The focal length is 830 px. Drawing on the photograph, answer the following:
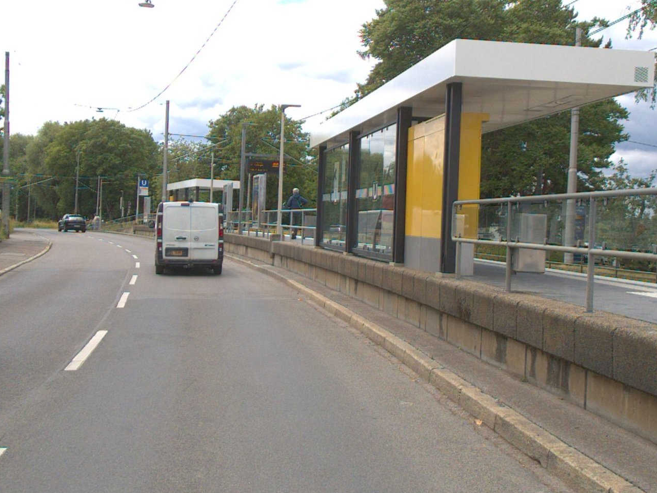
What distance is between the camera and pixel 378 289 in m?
13.7

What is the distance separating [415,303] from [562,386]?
4691 mm

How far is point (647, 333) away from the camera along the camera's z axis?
5.51m

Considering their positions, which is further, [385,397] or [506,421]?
[385,397]

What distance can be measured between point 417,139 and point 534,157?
30.4 m

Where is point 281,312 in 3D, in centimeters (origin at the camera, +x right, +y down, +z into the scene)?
(-81, 107, 1416)

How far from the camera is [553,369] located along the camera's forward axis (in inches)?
280

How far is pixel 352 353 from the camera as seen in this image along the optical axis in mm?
9997

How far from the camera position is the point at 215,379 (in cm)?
814

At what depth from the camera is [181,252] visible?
21589mm

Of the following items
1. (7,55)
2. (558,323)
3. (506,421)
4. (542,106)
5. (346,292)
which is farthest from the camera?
(7,55)

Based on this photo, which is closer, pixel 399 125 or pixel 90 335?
pixel 90 335

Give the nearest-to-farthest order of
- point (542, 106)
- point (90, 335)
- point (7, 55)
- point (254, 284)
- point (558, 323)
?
point (558, 323) < point (90, 335) < point (542, 106) < point (254, 284) < point (7, 55)

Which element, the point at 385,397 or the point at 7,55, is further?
the point at 7,55

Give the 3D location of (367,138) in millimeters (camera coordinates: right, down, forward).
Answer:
(729, -1894, 15306)

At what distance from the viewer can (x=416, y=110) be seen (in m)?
13.1

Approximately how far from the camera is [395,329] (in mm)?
10917

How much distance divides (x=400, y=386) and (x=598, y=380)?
7.06 feet

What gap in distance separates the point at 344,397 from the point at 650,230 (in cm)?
2424

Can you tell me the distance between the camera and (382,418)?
6.69 m

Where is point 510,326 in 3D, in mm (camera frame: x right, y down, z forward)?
(1687, 711, 7882)

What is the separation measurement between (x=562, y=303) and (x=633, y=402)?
1.56 metres

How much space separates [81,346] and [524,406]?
575cm
